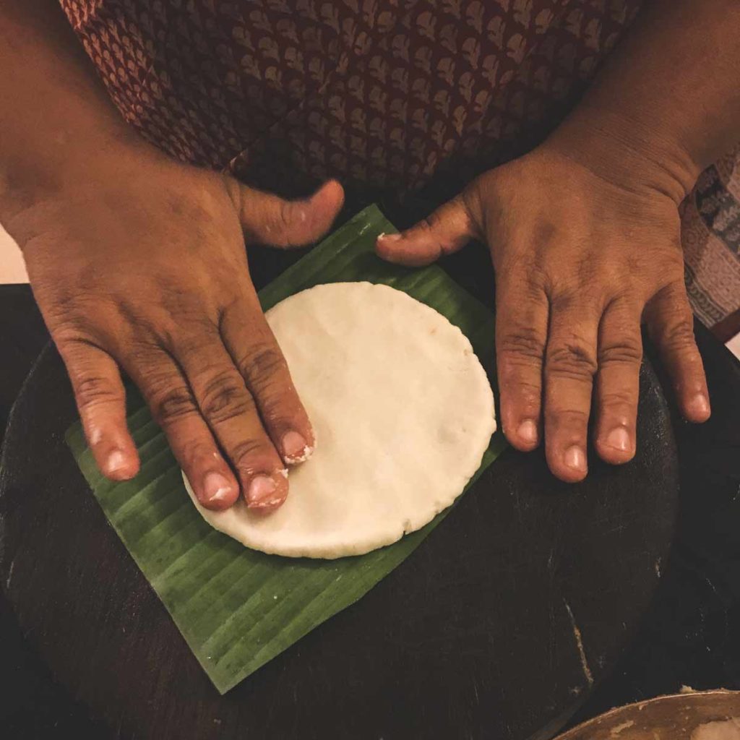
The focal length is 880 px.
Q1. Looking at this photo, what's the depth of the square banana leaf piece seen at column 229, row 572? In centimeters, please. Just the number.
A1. 42.3

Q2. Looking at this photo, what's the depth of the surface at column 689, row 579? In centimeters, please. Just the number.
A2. 48.8

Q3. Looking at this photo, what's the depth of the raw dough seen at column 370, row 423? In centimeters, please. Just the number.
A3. 44.2

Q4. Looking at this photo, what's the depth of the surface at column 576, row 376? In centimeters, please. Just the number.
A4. 44.3

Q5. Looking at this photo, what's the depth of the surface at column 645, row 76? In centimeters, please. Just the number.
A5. 46.8

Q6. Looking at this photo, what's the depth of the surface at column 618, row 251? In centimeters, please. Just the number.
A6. 46.4

